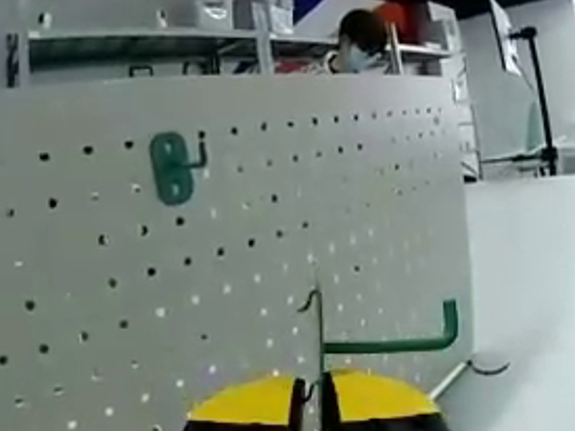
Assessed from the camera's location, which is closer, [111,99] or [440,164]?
[111,99]

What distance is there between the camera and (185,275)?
274mm

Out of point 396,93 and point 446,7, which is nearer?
point 396,93

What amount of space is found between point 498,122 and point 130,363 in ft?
17.27

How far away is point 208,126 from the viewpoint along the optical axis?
0.28 metres

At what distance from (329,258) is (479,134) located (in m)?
5.12

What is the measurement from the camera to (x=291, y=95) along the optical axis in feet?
1.08

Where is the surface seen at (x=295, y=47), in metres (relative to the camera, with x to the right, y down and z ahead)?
(0.054, -1.199, 3.008)

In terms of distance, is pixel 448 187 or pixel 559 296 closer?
pixel 448 187

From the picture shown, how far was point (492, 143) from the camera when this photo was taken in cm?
476.5

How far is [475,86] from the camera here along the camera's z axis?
482.2 cm

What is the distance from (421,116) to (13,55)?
8.378 ft

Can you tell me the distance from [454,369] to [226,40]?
259.9cm

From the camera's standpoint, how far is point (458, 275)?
0.51m

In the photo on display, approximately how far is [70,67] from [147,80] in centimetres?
257.6

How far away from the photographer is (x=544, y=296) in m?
0.67

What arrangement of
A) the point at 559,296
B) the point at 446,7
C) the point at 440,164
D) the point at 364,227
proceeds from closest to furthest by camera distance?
the point at 364,227 < the point at 440,164 < the point at 559,296 < the point at 446,7

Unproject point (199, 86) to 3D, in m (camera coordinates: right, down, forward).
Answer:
(-0.058, -0.083, 0.276)

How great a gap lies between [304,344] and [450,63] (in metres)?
4.89

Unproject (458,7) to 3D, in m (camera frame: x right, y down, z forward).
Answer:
(2.152, -2.575, 4.809)

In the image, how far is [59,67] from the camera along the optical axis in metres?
2.32

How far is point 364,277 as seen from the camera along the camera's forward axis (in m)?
0.39

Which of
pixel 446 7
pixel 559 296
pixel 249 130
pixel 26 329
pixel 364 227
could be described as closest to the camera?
pixel 26 329
